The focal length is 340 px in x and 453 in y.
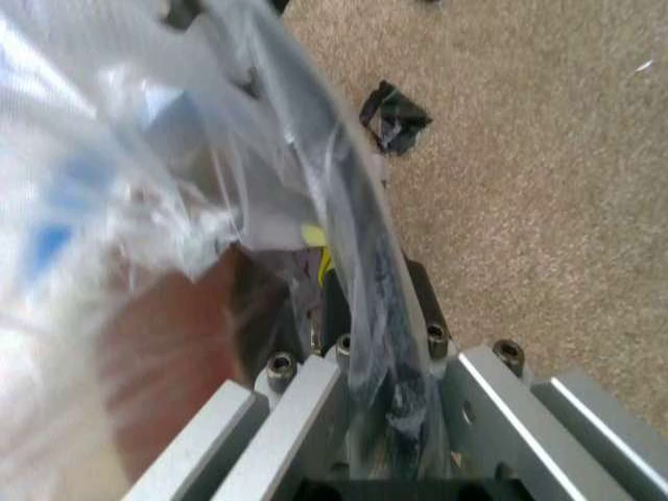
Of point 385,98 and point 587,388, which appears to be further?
point 385,98

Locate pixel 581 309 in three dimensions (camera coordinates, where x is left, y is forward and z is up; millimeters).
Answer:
(-192, 257, -32)

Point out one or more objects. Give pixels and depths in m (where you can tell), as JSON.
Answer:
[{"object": "bag film", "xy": [158, 157]}, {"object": "small black scrap", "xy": [396, 115], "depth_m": 0.335}]

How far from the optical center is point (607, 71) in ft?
0.833

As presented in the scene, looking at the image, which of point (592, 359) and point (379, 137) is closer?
point (592, 359)

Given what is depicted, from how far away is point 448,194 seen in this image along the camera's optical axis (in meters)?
0.314

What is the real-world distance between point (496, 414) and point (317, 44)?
38.4 cm

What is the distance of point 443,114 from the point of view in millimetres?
317

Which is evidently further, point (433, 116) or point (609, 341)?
point (433, 116)

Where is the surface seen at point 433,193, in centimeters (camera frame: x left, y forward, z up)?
(-9.7, 32.0, 4.3)

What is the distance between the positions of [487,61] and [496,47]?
10 mm

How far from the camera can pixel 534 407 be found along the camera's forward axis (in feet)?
0.220

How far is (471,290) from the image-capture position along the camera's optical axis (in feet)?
0.986

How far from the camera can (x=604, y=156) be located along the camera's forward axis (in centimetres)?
25.4

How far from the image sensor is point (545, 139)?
27.5 cm

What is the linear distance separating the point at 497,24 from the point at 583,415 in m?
0.302

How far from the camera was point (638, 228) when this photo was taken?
24.2 cm

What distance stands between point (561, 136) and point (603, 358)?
0.433 feet
